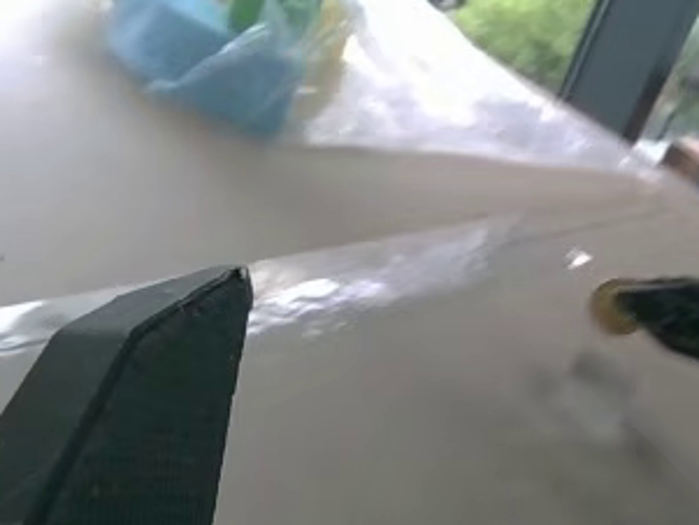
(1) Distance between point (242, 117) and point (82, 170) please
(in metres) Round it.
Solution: 0.11
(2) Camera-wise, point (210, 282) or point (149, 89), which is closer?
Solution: point (210, 282)
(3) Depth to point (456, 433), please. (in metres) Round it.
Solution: 0.33
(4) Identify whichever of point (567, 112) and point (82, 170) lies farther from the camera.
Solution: point (567, 112)
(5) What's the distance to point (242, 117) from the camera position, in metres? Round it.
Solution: 0.50
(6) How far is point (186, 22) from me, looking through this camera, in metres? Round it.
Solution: 0.50
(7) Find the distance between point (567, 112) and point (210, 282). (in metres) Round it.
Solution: 0.67
